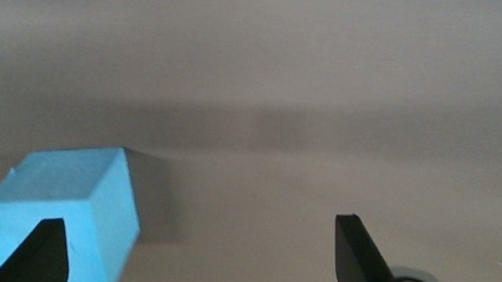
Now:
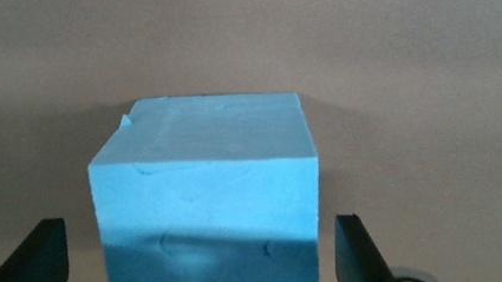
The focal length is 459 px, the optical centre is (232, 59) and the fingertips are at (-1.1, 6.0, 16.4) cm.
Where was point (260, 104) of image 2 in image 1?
[93, 157]
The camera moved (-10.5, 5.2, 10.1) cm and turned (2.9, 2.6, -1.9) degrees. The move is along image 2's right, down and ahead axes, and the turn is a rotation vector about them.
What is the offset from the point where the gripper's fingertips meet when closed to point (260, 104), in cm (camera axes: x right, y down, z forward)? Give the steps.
Same point in image 1: (93, 157)
Lens distortion: small
With the camera's turn undone = (93, 157) rotated by (-2.9, -2.6, 1.9) degrees = (64, 178)
Disparity in x = 64 − 260 = -196 px
Pixels from centre = 64 − 232 = -168 px
Depth = (focal length × move right − pixels from centre × move ahead) / disparity = (459 × (-10.5) − (-168) × 10.1) / (-196) = (-4819.5 − (-1696.8)) / (-196) = -3122.7 / (-196) = 15.9 cm
Right of the camera = (x − centre x) × depth / focal length = (260 − 232) × 15.9 / 459 = 1.0 cm
Down from the camera = (y − centre y) × depth / focal length = (104 − 59) × 15.9 / 459 = 1.6 cm
From the fingertips = (right, down, depth) − fingertips = (1.0, 1.6, 15.9) − (-1.1, 6.0, 16.4) = (2.1, -4.4, -0.5) cm
If I closed now, would that point be between the fingertips? no
